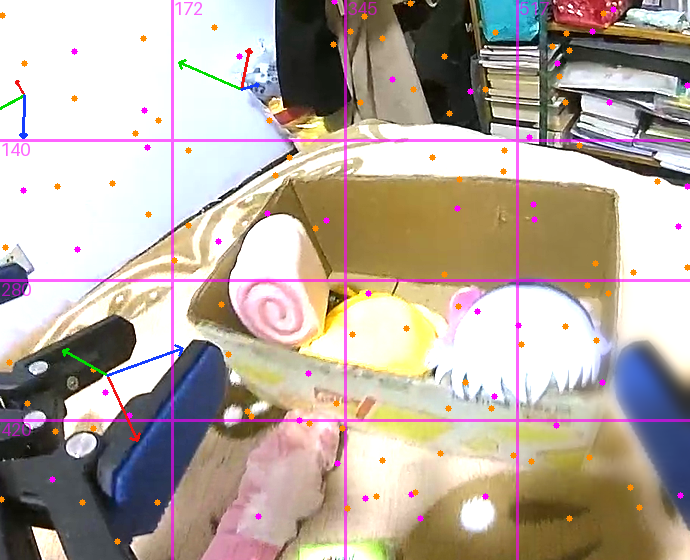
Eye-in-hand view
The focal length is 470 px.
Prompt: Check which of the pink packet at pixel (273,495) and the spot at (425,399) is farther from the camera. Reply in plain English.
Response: Probably the pink packet at pixel (273,495).

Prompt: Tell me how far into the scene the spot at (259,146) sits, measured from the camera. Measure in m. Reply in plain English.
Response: Around 1.418 metres.

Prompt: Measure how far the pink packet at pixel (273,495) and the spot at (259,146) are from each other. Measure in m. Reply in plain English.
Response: Just about 1.289 metres.

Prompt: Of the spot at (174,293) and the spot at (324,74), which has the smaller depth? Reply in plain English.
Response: Looks like the spot at (174,293).

